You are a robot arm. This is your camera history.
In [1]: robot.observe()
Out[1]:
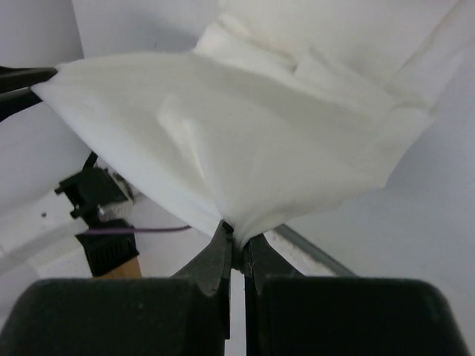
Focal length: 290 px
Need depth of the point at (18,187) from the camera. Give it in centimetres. about 68.9 cm
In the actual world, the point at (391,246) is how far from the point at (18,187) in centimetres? about 79.2 cm
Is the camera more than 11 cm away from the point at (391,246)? yes
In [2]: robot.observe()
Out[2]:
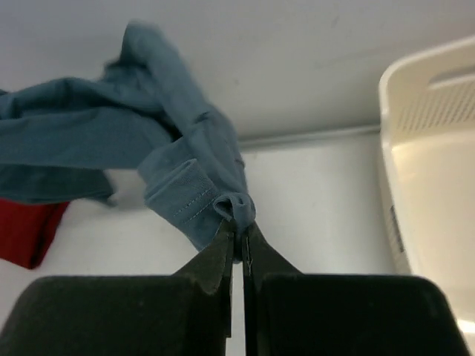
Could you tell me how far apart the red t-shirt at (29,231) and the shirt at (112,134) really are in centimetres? about 55.7 cm
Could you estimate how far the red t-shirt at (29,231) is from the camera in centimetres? about 62.6 cm
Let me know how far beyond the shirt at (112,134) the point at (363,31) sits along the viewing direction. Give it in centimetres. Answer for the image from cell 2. about 15.6 cm
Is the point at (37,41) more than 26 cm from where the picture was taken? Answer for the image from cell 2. yes
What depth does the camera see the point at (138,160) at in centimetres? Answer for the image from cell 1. about 17.6 cm
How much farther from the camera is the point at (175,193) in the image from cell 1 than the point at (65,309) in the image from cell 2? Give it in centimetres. 13.2 cm
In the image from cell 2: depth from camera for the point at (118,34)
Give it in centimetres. about 41.2 cm
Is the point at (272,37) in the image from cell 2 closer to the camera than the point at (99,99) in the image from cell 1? no
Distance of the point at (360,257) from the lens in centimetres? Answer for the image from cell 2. about 45.5 cm
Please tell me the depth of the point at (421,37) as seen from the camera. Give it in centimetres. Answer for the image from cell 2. about 37.9 cm
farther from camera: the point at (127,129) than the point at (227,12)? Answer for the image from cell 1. no
